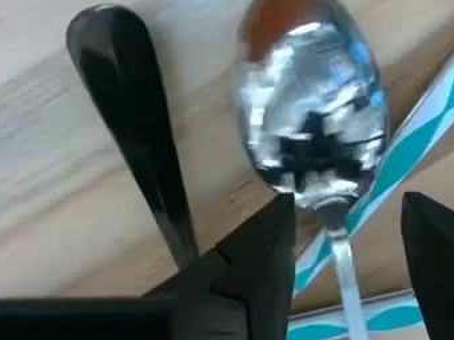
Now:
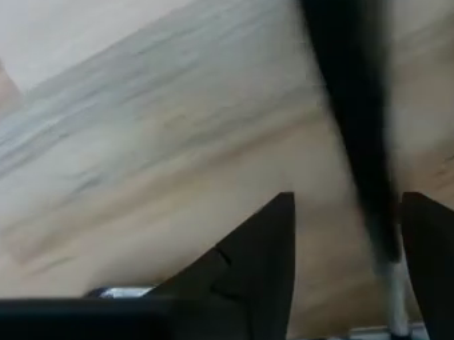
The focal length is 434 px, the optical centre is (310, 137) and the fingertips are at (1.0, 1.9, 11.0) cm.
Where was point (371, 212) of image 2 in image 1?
[185, 241]
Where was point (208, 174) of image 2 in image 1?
[32, 226]
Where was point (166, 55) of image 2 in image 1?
out of view
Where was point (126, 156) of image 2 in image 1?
out of view
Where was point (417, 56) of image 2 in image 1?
[200, 110]
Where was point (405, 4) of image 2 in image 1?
[185, 69]
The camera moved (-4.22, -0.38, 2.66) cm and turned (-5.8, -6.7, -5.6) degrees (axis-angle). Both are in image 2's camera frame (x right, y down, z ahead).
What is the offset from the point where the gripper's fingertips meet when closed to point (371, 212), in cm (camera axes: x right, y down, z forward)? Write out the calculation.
In image 1: (185, 241)
Lens distortion: small
With the camera's turn undone = (185, 241) rotated by (5.8, 6.7, 5.6) degrees = (233, 184)
Shift in x = 233 − 371 = -138 px
Pixels from centre = 233 − 310 = -77 px
Depth = (focal length × move right − pixels from centre × move ahead) / shift = (434 × (-4.22) − (-77) × 2.66) / (-138) = (-1831.48 − (-204.82)) / (-138) = -1626.66 / (-138) = 11.8 cm
Right of the camera = (x − centre x) × depth / focal length = (371 − 310) × 11.8 / 434 = 1.7 cm
Down from the camera = (y − centre y) × depth / focal length = (212 − 137) × 11.8 / 434 = 2.0 cm
From the fingertips = (right, down, depth) − fingertips = (1.7, 2.0, 11.8) − (1.0, 1.9, 11.0) = (0.7, 0.1, 0.8) cm
Between the fingers? maybe
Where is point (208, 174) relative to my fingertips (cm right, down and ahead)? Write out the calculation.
In image 1: (32, 226)
Lens distortion: small
With the camera's turn undone = (32, 226) rotated by (5.8, 6.7, 5.6) degrees = (97, 154)
Shift in x = 97 − 208 = -111 px
Pixels from centre = 97 − 310 = -213 px
Depth = (focal length × move right − pixels from centre × move ahead) / shift = (434 × (-4.22) − (-213) × 2.66) / (-111) = (-1831.48 − (-566.58)) / (-111) = -1264.9 / (-111) = 11.4 cm
Right of the camera = (x − centre x) × depth / focal length = (208 − 310) × 11.4 / 434 = -2.7 cm
Down from the camera = (y − centre y) × depth / focal length = (174 − 137) × 11.4 / 434 = 1.0 cm
From the fingertips = (right, down, depth) − fingertips = (-2.7, 1.0, 11.4) − (1.0, 1.9, 11.0) = (-3.7, -0.9, 0.4) cm
Between the fingers? maybe
